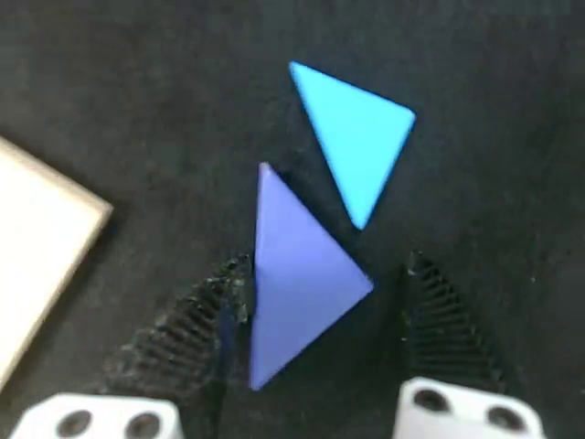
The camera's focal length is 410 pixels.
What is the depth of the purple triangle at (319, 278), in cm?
12.0
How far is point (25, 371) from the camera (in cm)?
12.1
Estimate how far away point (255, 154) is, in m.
0.116
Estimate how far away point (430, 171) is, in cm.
12.4
